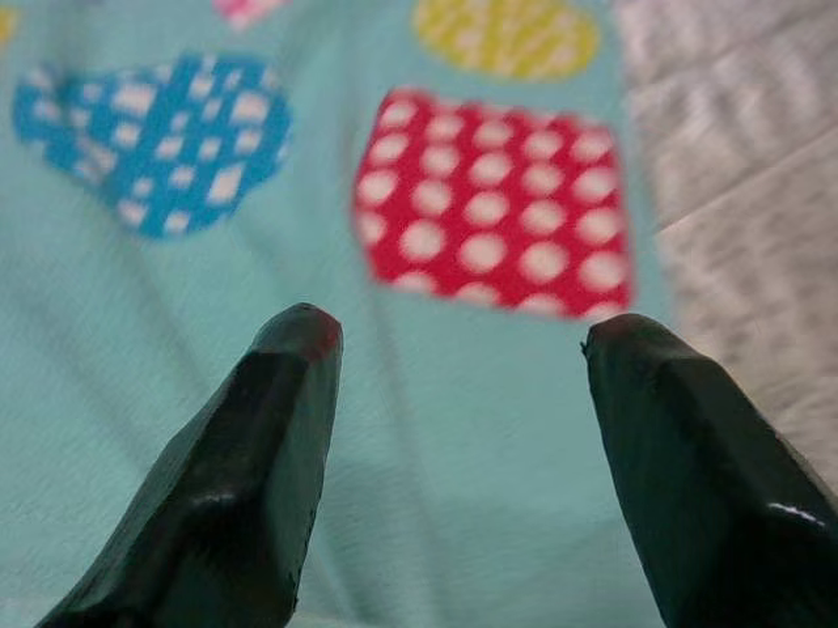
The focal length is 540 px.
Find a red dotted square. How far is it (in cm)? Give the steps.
Location: (487, 206)
Edges: (356, 182), (627, 226)
Apparent size = √((627 - 356)² + (226 - 182)²) = 275 px
Actual size ≈ 13.7 cm
Depth = focal length · actual size / apparent size = 540 · 13.7 / 275 = 26.9 cm
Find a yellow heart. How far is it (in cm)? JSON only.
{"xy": [521, 39], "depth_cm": 36.7}
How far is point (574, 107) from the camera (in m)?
0.324
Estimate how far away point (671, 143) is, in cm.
32.4
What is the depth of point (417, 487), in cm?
16.5
